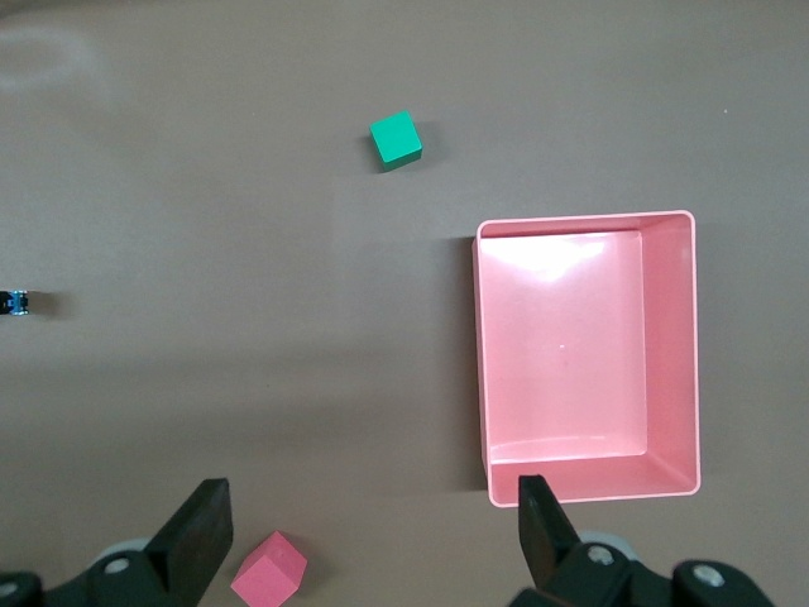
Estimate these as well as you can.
- To bring the green cube at [395, 133] to the pink bin at [585, 300], is the motion to the right or to the left in the image?
- right
- Ignoring left and right, is the green cube at [395, 133] up or down from the pink bin at [585, 300] in the picture?
- up
- From what you can see, is the green cube at [395, 133] narrow enough to fit between fingers opened to 7 cm? Yes or no?
- yes
